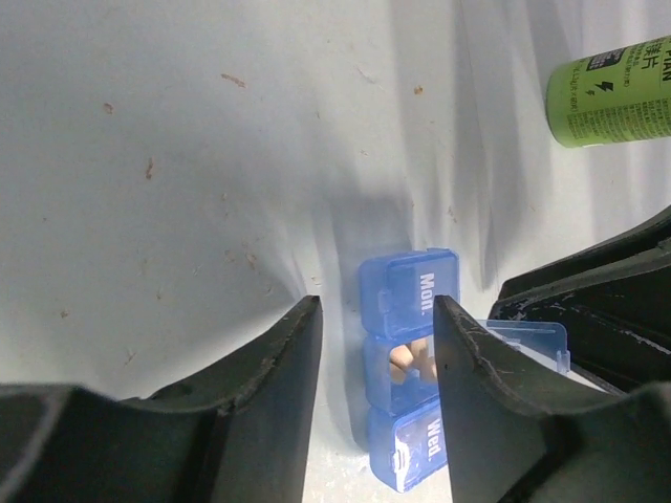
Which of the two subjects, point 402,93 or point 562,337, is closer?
point 562,337

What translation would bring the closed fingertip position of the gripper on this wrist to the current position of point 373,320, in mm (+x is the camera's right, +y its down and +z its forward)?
(0, 5, 8)

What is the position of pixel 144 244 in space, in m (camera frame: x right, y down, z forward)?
(-0.051, -0.002, 0.126)

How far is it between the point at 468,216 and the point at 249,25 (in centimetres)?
12.3

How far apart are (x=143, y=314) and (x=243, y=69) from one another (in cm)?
7.7

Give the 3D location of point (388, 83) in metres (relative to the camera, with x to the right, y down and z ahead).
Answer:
(0.021, -0.066, 0.175)

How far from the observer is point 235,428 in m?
0.071

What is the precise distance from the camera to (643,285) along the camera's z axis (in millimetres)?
150

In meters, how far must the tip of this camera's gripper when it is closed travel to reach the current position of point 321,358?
0.030

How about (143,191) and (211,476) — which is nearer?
(211,476)

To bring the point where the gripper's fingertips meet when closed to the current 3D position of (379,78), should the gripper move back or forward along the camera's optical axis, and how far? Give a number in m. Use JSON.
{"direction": "forward", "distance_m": 0.023}

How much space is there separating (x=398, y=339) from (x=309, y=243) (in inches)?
1.79

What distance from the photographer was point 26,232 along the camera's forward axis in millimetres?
112

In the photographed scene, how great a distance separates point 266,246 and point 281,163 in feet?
0.090

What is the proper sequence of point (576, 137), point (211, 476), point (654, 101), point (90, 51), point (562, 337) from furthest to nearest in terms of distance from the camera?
point (576, 137) → point (654, 101) → point (562, 337) → point (90, 51) → point (211, 476)

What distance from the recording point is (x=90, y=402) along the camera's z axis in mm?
42

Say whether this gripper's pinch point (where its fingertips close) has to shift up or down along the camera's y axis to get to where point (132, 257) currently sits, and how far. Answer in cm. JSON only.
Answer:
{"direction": "up", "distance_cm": 1.8}

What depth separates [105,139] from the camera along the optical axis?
12.0cm

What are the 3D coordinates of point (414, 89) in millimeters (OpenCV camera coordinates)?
(33, -67, 183)

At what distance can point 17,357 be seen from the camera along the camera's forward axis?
11.2 centimetres

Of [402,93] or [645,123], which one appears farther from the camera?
[645,123]

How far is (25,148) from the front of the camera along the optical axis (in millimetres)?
111

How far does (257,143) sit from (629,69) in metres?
0.190

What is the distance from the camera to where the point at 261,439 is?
0.282 feet

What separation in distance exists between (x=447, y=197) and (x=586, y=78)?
4.38 inches

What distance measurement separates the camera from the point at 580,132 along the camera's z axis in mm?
239

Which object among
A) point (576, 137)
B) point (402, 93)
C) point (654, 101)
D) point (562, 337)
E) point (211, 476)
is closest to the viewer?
point (211, 476)
